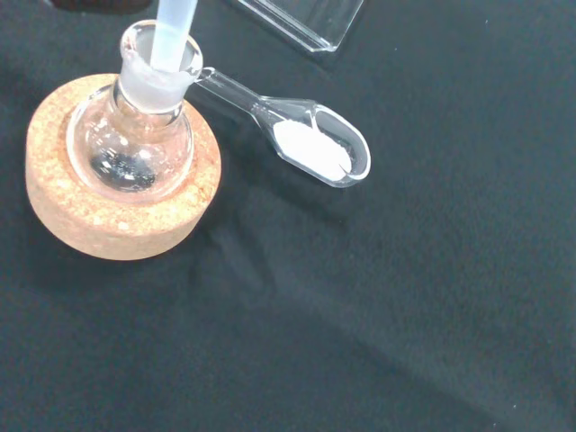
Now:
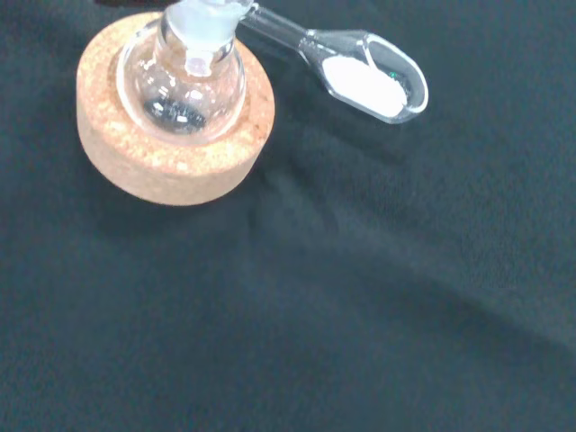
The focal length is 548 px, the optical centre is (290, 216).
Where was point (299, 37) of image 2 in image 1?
[252, 102]
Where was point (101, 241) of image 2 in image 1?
[37, 293]
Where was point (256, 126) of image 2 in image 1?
[201, 189]
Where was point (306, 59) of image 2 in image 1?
[258, 123]
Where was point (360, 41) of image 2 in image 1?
[308, 110]
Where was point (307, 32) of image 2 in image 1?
[259, 98]
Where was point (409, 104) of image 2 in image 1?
[353, 171]
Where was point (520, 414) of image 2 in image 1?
out of view
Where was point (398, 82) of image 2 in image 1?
[344, 148]
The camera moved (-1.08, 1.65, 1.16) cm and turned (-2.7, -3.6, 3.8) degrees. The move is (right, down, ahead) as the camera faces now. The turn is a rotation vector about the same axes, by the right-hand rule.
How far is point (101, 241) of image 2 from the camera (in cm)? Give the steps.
In image 1: (37, 293)
Lens distortion: small
Without the rotation = (37, 293) rotated by (2.7, 3.6, -3.8) degrees = (84, 280)
Parallax in y = 280 - 241 = 39 px
Pixels from centre = 280 - 216 = 64 px
Depth = (focal length * move down - pixels from centre * move ahead) / parallax = (548 * 1.65 - 64 * 1.16) / 39 = (904.2 - 74.24) / 39 = 829.96 / 39 = 21.3 cm
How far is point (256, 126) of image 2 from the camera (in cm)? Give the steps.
In image 1: (201, 189)
Lens distortion: small
Without the rotation = (201, 189) rotated by (2.7, 3.6, -3.8) degrees = (233, 168)
Parallax in y = 168 - 126 = 42 px
Pixels from centre = 168 - 216 = -48 px
Depth = (focal length * move down - pixels from centre * move ahead) / parallax = (548 * 1.65 - (-48) * 1.16) / 42 = (904.2 - (-55.68)) / 42 = 959.88 / 42 = 22.9 cm
